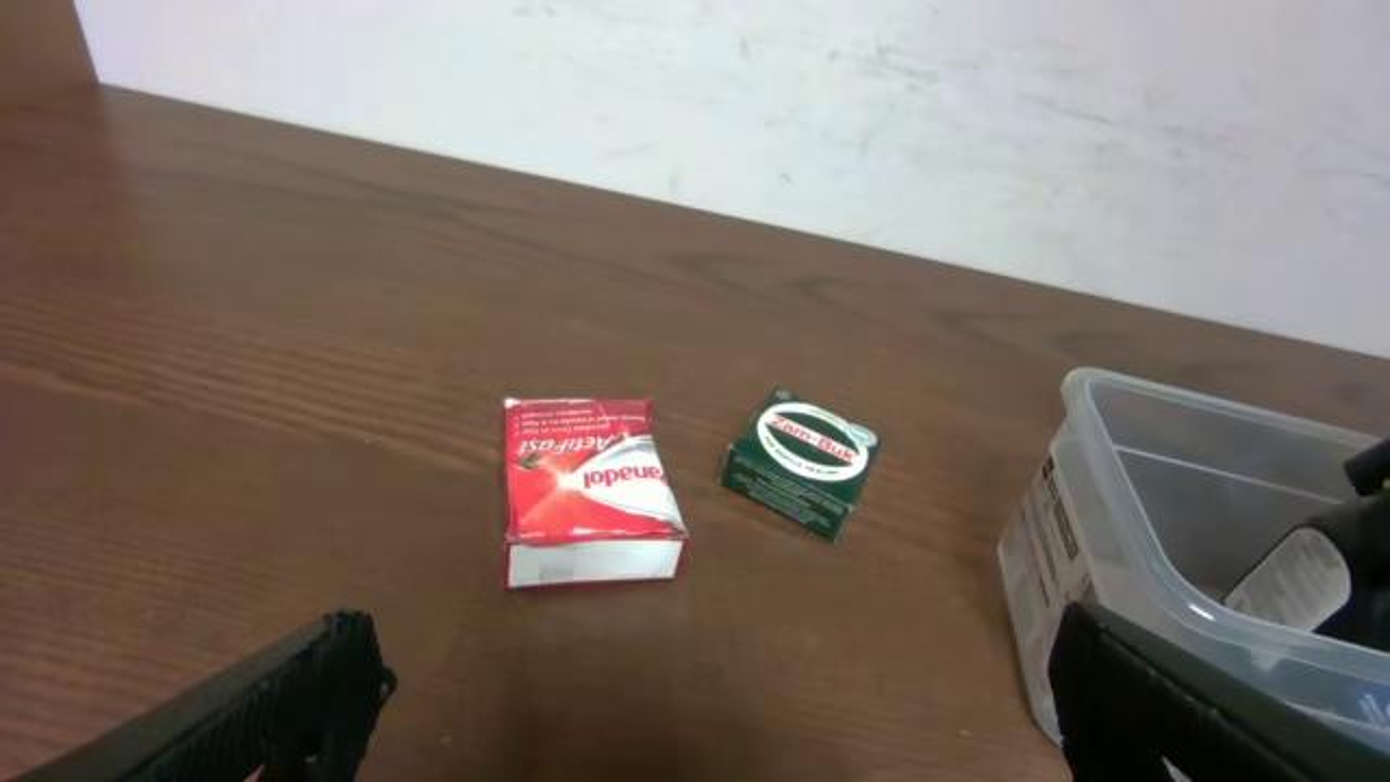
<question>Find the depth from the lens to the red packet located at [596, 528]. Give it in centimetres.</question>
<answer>26.7 centimetres.</answer>
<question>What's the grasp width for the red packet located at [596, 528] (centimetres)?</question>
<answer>6.3 centimetres.</answer>
